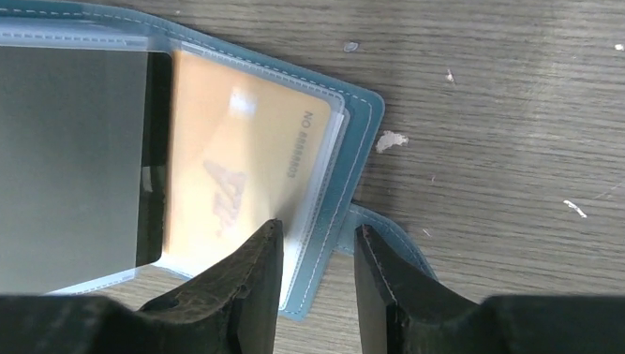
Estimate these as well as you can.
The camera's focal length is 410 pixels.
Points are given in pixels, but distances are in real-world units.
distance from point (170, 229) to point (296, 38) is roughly 89 millimeters
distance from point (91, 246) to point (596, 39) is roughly 169 millimeters
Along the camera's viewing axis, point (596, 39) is 109 millimeters out.
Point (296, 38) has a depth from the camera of 127 millimeters.
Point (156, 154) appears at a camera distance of 143 millimeters.
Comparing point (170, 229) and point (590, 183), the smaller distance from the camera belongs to point (590, 183).
